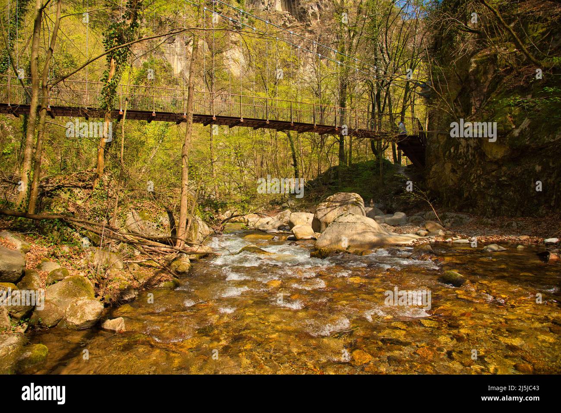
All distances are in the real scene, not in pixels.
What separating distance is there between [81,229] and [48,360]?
8.28ft

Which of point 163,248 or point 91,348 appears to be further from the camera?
point 163,248

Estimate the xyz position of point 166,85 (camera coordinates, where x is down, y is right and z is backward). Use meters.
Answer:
(-5.03, -4.71, -12.63)

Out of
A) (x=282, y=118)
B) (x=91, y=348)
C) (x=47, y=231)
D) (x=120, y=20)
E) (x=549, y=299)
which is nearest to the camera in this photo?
(x=91, y=348)

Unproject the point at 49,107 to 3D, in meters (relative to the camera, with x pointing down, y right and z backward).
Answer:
(-2.60, -6.08, -8.02)

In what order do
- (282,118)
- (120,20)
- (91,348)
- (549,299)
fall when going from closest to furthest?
1. (91,348)
2. (549,299)
3. (120,20)
4. (282,118)

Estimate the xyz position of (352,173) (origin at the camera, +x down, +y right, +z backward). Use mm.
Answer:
(-1979, 4306, -18156)

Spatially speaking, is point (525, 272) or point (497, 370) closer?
point (497, 370)

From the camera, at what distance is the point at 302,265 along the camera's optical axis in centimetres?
669

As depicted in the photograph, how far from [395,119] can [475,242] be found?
1001 cm

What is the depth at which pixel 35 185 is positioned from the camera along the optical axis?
4906 millimetres

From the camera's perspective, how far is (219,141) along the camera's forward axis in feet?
45.7

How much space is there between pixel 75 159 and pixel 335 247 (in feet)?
22.8

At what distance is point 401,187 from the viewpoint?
47.4ft

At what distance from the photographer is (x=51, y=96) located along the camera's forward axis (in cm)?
867

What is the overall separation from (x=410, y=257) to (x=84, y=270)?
6.28m

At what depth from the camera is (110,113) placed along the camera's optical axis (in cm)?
733

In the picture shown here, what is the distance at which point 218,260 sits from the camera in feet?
23.3

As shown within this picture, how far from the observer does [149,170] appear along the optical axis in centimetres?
883

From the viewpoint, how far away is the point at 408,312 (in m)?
4.03

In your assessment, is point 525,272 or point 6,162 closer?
point 525,272

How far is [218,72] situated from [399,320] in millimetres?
16712
